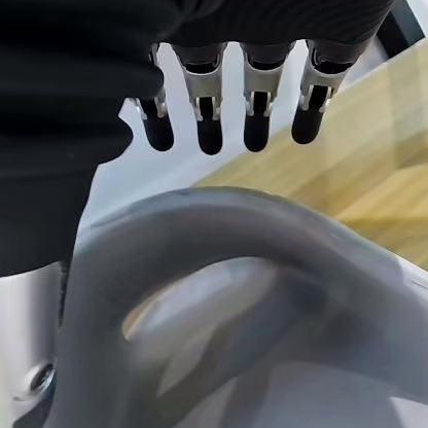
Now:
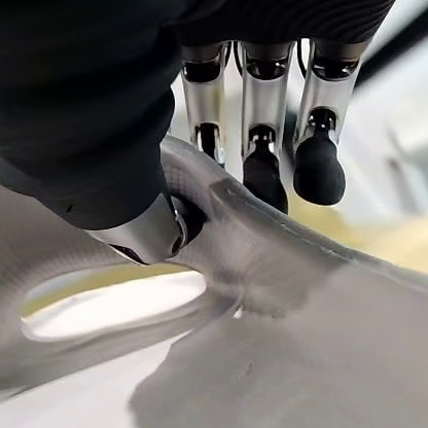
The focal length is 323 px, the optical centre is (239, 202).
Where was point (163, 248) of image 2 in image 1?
on the gripper
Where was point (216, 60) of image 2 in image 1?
on the gripper
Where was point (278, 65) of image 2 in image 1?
on the gripper
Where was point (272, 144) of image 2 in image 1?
moved
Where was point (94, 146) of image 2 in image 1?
on the gripper
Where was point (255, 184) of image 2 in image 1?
moved
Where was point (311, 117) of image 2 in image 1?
moved
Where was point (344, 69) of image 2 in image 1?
on the gripper
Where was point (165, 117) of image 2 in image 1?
on the gripper
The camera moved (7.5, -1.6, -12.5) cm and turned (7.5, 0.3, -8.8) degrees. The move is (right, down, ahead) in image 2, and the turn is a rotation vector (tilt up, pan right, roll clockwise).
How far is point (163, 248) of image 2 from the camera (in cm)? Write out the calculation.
Match in image 1: it moves with the camera, so can't triangulate
Depth by eye ≈ 10.8 cm
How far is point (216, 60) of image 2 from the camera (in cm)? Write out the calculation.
Match in image 1: it moves with the camera, so can't triangulate
Depth by eye ≈ 12.2 cm
